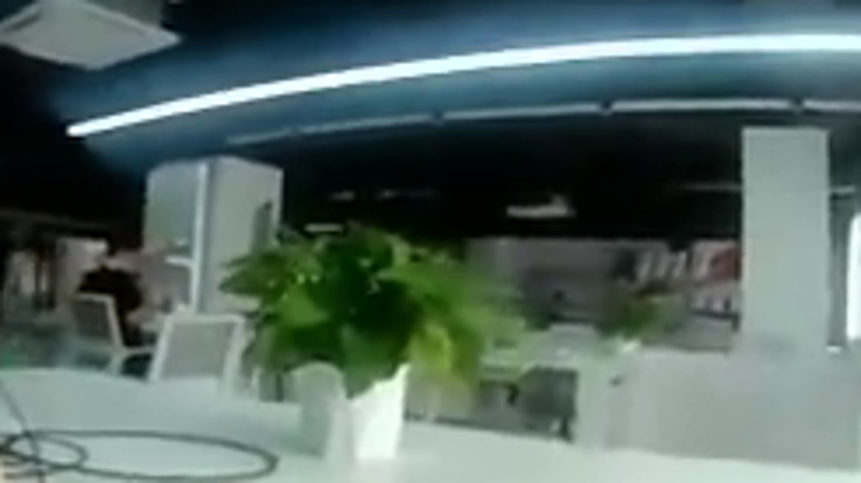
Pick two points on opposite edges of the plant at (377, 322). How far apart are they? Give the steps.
Physical size ≈ 19.5 cm
Opposite edges: (366, 226), (384, 379)
Size in pixels = √((384 - 366)² + (379 - 226)²) = 154 px
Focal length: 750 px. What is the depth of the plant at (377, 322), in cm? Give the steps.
Distance from the camera = focal length · physical size / size in pixels = 750 · 19.5 / 154 = 95.0 cm
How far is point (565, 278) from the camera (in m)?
4.974
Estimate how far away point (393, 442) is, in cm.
103.3
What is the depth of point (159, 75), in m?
4.273
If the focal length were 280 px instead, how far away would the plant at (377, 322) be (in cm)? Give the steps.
Distance from the camera = focal length · physical size / size in pixels = 280 · 19.5 / 154 = 35.5 cm
